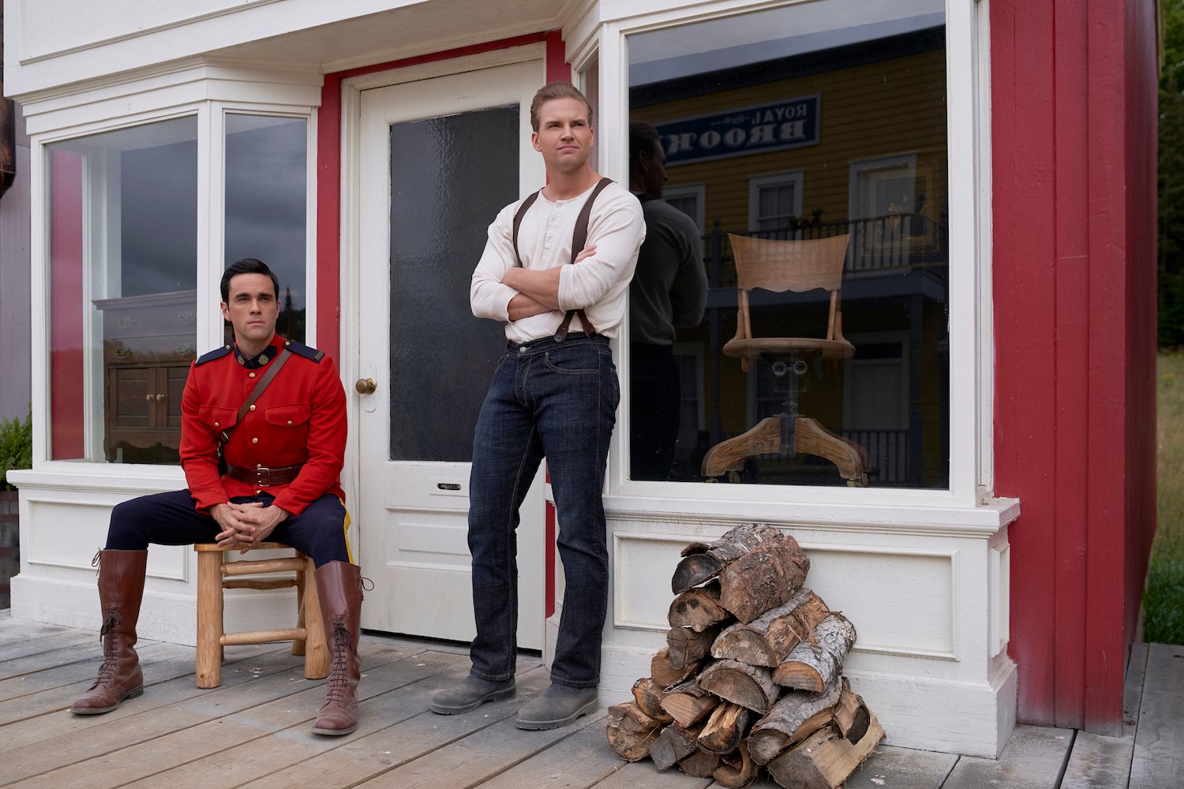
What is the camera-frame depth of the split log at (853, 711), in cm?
277.3
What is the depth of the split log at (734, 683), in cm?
264.5
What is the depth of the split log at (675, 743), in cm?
273.4
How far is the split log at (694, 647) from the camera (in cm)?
279.7
